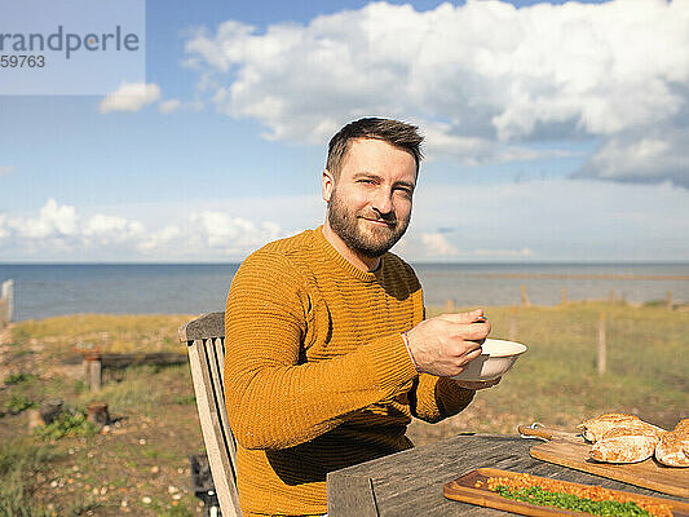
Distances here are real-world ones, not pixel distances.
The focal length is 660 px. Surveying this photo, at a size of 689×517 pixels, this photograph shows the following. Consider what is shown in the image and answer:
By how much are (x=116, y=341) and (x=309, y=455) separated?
1323cm

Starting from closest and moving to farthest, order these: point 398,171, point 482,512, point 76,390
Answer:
point 482,512
point 398,171
point 76,390

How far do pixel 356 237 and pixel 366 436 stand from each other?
2.12ft

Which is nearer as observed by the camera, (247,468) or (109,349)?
(247,468)

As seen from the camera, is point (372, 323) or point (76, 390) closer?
point (372, 323)

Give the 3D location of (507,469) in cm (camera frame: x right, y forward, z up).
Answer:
(43, 175, -56)

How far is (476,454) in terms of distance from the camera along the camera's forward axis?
188cm

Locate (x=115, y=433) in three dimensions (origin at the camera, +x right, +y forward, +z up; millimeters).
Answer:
(-2236, 6438, -1712)

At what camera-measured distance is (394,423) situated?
7.32ft

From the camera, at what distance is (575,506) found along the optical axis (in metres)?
1.39

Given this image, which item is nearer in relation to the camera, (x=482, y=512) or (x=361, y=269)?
(x=482, y=512)

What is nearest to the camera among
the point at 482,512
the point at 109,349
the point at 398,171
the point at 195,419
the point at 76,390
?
the point at 482,512

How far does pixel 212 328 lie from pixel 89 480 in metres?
3.57

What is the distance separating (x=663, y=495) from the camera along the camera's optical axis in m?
1.55

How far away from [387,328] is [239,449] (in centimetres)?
63

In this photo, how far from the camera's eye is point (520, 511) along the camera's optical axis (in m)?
1.38

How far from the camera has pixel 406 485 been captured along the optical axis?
155 cm

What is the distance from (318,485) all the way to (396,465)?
45cm

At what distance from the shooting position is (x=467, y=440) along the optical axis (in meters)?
2.07

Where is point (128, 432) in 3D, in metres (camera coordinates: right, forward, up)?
(-2.13, 6.50, -1.72)

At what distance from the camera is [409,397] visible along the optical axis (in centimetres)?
237

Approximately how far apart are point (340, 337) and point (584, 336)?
14126mm

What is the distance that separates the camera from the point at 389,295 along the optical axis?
233cm
